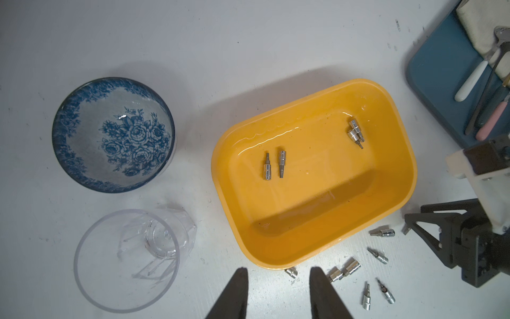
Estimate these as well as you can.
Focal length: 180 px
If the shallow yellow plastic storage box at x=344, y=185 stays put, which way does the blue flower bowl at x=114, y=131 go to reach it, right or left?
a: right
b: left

a

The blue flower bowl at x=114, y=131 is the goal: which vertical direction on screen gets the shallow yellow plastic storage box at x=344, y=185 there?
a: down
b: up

b

